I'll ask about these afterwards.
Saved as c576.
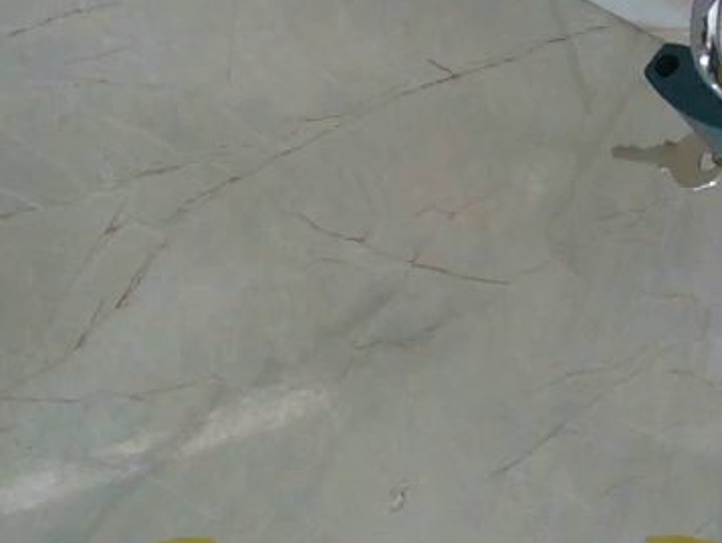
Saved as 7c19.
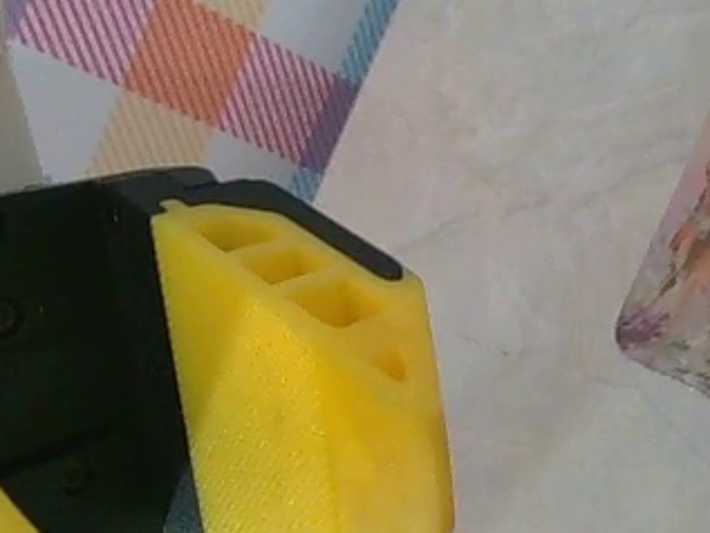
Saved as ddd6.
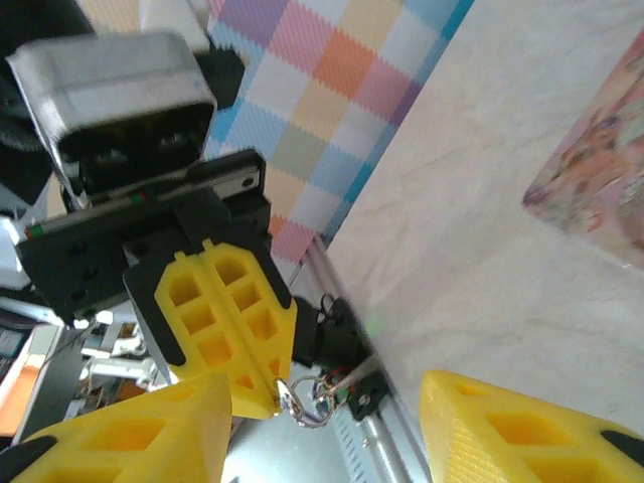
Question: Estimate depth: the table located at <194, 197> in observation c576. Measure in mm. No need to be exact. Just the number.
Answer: 137

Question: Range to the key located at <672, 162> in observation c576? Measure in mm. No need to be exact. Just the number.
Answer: 217

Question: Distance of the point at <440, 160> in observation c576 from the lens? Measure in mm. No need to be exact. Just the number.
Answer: 167

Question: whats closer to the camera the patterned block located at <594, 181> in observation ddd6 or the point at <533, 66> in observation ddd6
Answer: patterned block located at <594, 181> in observation ddd6

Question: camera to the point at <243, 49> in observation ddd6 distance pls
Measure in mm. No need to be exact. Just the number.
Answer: 645

